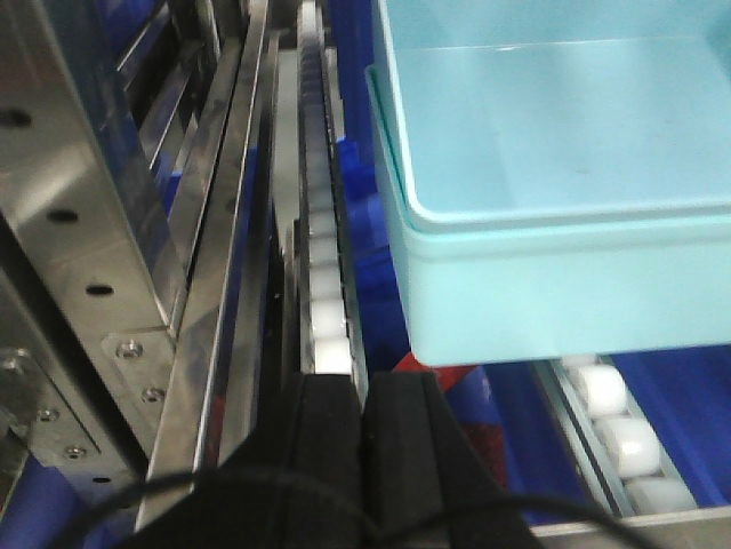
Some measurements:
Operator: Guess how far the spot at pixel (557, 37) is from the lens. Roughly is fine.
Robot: about 44 cm
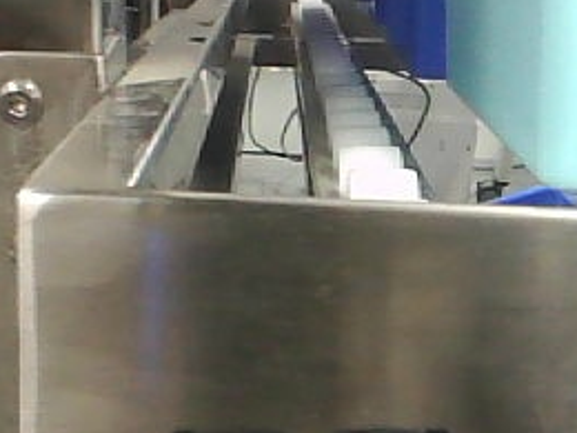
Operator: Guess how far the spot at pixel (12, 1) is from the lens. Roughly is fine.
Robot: about 31 cm
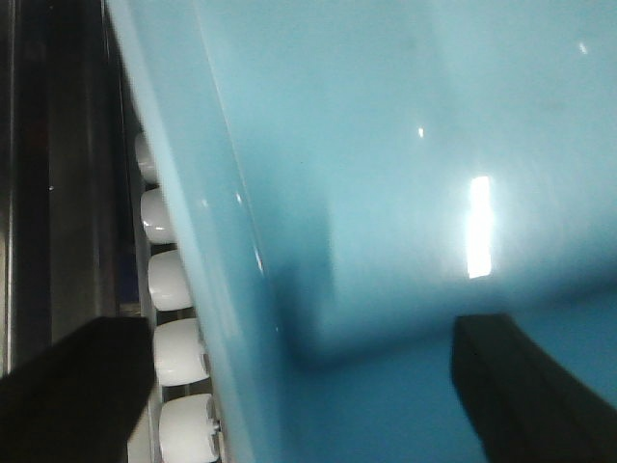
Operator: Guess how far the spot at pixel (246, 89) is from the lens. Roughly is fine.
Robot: about 22 cm
